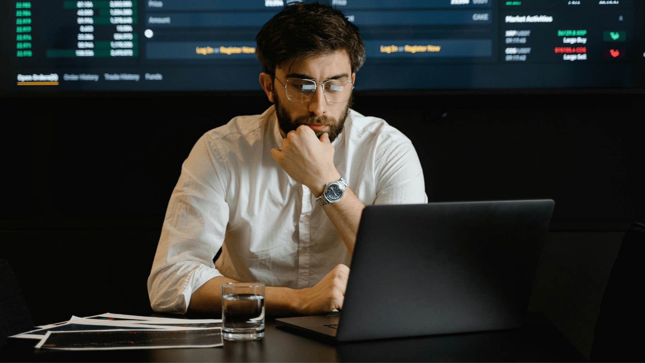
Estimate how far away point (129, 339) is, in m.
2.40
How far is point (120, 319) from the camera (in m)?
2.57
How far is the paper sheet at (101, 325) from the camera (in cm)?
249.3
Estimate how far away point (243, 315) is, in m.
2.41
